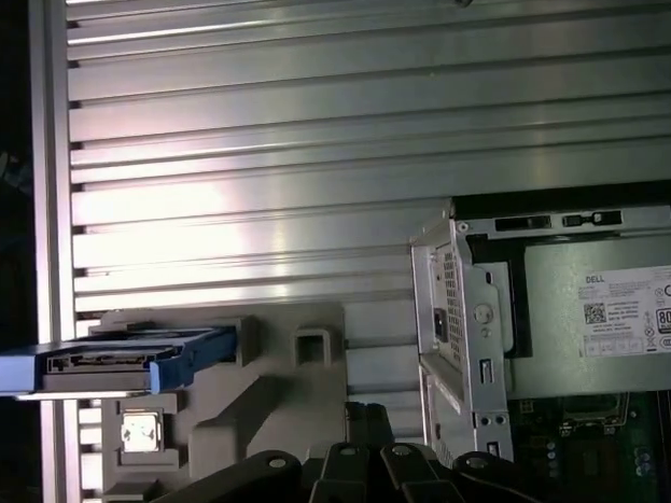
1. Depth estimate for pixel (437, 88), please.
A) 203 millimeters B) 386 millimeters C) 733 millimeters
B
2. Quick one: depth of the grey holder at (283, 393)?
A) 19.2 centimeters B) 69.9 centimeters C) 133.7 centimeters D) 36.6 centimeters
D
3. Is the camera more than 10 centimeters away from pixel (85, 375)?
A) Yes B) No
A
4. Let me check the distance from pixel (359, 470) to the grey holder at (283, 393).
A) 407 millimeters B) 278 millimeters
B
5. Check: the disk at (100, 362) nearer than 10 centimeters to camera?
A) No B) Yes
A
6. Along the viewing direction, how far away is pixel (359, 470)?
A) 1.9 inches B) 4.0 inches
B
